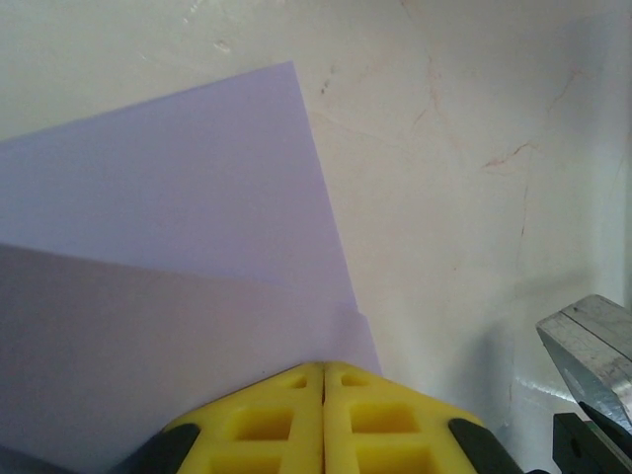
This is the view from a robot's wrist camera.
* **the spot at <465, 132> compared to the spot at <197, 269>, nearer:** the spot at <197, 269>
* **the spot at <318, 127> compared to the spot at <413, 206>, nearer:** the spot at <318, 127>
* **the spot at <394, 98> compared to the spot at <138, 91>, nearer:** the spot at <138, 91>
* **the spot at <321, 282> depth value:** 3.6 inches
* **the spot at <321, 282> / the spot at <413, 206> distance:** 1.5 inches
